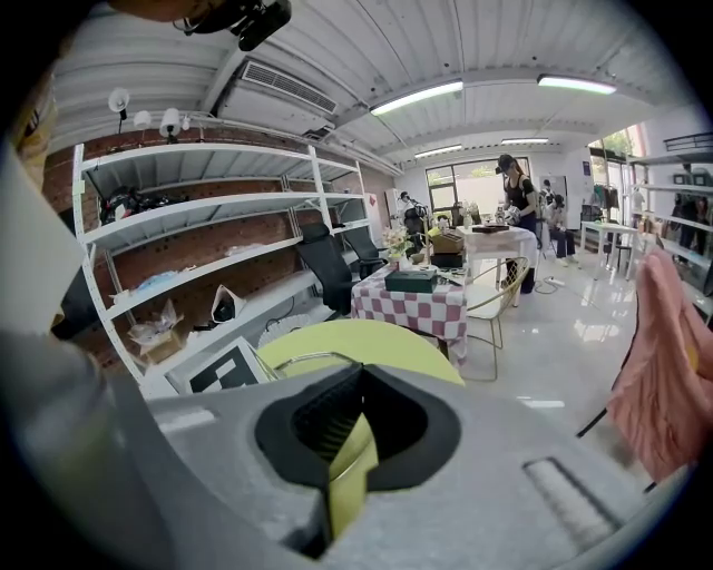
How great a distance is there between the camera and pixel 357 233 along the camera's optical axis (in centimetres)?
215.2

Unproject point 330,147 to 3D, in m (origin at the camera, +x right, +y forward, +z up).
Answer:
(-0.526, 2.504, 2.300)

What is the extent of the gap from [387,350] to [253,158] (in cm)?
183.7

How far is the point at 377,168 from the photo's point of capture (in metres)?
4.32

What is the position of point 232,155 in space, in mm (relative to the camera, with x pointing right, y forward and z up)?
(-1053, 1002, 1015)

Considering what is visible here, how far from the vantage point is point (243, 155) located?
1079 mm

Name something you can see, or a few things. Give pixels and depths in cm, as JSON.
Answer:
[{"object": "table", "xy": [368, 340], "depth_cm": 45.7}]

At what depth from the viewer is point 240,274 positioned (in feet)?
5.29

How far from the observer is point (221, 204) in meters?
0.92

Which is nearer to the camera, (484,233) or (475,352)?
(475,352)

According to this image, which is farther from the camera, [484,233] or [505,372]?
[484,233]

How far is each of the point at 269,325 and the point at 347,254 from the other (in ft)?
5.53

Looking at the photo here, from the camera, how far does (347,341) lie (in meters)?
0.47

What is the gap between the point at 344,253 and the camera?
2.76 m

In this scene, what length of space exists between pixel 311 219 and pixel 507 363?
2802 millimetres

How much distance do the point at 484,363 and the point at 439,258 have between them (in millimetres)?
838

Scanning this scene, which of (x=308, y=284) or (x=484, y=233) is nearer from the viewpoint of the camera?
(x=484, y=233)

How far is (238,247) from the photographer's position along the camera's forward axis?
47.38 inches
